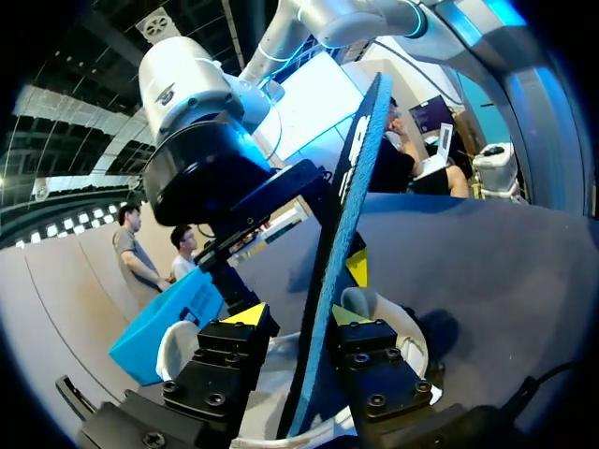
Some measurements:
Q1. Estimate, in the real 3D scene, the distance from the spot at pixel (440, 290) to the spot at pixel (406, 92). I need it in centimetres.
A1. approx 289 centimetres

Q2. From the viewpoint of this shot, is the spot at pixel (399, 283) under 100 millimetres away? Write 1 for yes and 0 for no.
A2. 0

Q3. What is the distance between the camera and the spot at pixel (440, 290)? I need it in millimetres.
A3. Around 183 millimetres.

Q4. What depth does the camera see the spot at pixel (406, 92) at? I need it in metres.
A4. 1.90 metres.

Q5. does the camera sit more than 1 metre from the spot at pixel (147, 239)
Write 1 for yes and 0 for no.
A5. 1

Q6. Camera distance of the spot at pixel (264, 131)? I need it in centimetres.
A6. Depth: 196 centimetres.

